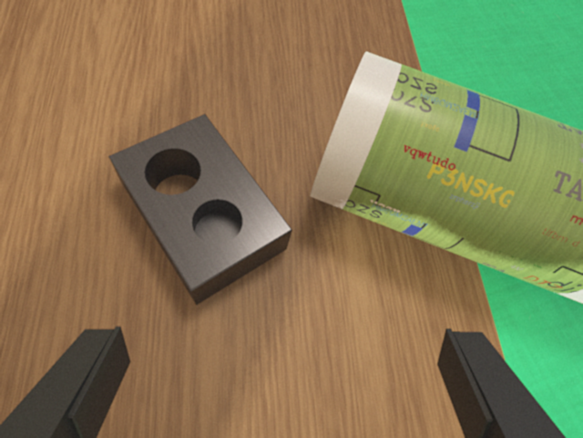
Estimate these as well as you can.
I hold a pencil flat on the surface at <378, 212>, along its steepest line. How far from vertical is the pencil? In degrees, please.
3
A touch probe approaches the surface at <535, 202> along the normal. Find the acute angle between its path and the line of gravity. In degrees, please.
39
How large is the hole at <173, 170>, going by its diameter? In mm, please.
23
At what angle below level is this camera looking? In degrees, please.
63
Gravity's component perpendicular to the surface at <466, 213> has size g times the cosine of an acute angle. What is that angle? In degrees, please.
63
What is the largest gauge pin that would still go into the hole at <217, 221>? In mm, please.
20
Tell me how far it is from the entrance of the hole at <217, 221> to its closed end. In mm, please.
11
